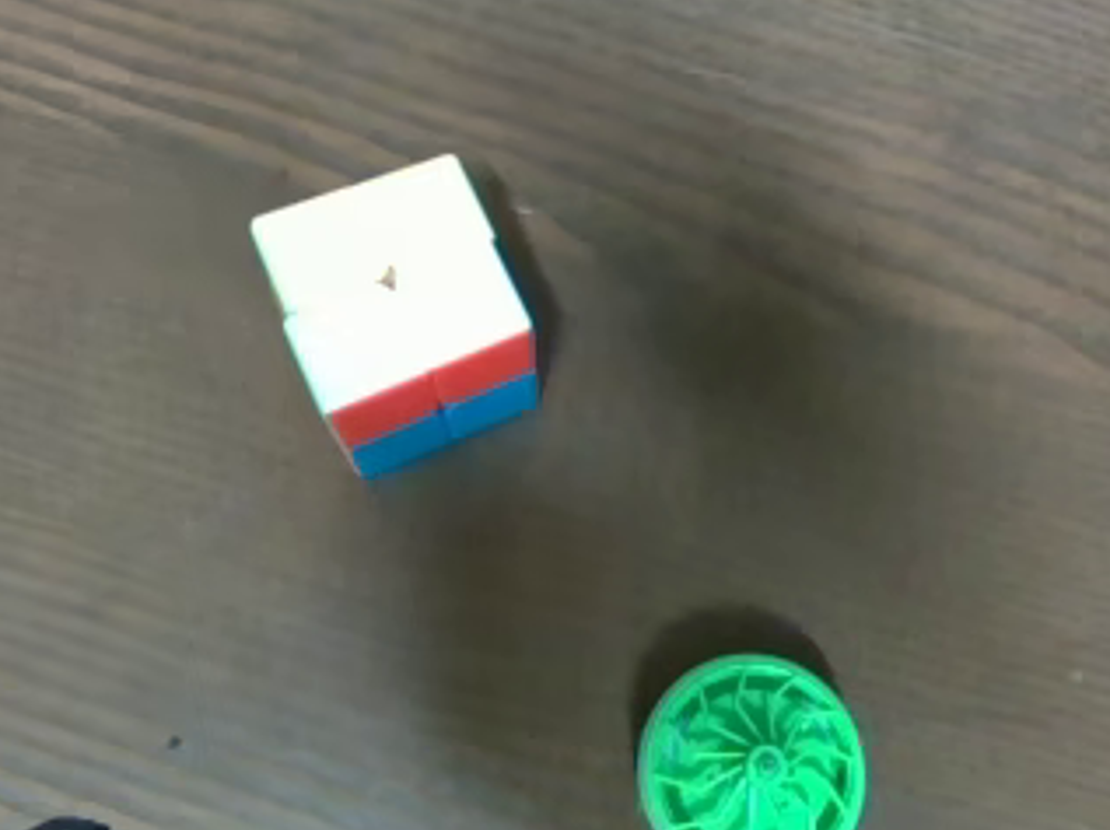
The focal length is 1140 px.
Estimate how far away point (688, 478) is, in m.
0.30
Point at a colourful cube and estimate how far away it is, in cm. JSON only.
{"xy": [379, 257], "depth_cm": 25.0}
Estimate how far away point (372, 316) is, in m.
0.25
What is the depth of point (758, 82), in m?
0.34
